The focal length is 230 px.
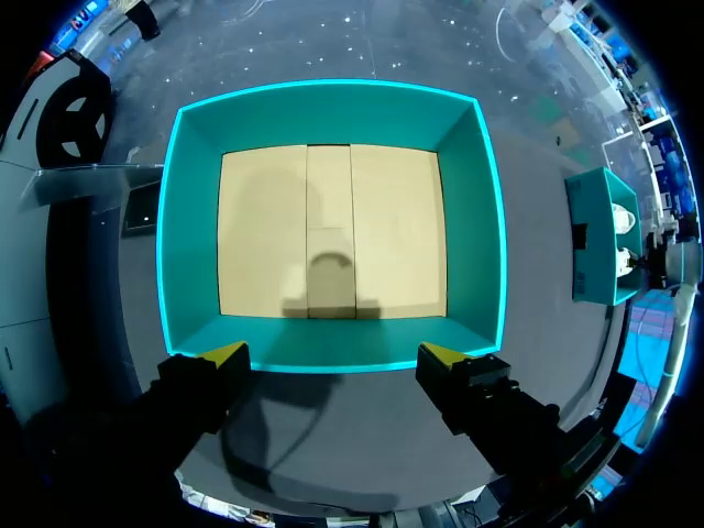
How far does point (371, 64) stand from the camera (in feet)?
1.07

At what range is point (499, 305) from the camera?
20.3cm

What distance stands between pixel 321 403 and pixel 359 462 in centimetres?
18.3

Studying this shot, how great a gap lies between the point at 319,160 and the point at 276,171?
67 mm

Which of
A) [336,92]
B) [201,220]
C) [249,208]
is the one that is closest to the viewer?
[336,92]

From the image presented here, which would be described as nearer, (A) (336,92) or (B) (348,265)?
(A) (336,92)

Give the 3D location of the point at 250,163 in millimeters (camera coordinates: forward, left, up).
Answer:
(320, 147, 157)

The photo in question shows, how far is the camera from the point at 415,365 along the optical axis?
0.650ft

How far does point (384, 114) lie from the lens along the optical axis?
250mm

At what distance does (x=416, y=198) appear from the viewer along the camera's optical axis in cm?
33.0

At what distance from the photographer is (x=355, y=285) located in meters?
0.33

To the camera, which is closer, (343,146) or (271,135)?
(271,135)

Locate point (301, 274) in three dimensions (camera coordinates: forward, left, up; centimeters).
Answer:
(32.6, 6.0, -1.6)

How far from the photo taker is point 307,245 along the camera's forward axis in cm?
32.6

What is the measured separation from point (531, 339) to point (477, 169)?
0.38 meters

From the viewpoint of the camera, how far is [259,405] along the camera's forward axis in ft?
1.10

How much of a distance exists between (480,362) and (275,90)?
0.29 m

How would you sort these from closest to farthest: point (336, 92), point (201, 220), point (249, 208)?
point (336, 92), point (201, 220), point (249, 208)

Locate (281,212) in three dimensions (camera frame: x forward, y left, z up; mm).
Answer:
(324, 91, 73)

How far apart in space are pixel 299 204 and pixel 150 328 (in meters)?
0.38

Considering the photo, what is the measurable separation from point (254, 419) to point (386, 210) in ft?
1.41

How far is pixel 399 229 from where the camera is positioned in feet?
1.08

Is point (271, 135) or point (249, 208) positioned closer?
point (271, 135)
